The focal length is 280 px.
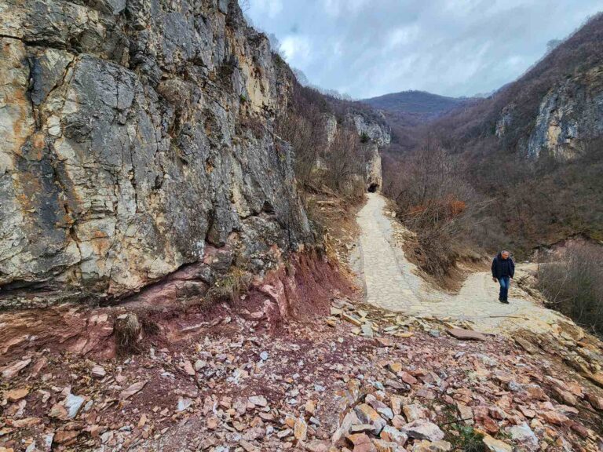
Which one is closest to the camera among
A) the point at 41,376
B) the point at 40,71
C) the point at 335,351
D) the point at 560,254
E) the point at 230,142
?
the point at 41,376

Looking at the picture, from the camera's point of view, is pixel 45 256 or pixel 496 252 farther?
pixel 496 252

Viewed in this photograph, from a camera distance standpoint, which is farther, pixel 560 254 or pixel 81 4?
pixel 560 254

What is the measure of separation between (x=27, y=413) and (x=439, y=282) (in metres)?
12.4

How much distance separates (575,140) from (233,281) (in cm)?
6787

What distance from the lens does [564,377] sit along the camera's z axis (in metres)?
4.84

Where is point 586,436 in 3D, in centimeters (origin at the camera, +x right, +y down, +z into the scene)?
(335, 248, 329)

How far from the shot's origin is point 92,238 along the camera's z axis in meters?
3.68

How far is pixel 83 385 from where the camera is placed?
2.99 m

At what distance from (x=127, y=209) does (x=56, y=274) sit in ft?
3.68

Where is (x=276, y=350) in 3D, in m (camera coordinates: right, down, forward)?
(-0.39, 1.97, 4.43)

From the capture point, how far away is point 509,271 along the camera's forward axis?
29.5 ft

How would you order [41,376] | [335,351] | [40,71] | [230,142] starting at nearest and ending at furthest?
[41,376] < [40,71] < [335,351] < [230,142]

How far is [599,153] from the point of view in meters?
43.1

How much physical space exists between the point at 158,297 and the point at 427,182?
20420mm

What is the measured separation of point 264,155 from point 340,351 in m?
5.00

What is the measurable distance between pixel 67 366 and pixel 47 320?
583 millimetres

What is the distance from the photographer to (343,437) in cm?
296

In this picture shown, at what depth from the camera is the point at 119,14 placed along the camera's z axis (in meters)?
4.40

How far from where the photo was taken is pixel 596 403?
163 inches

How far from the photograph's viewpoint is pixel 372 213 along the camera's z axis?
22.0 m

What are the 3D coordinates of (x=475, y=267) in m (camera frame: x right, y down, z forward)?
(10.88, 2.63, 17.48)
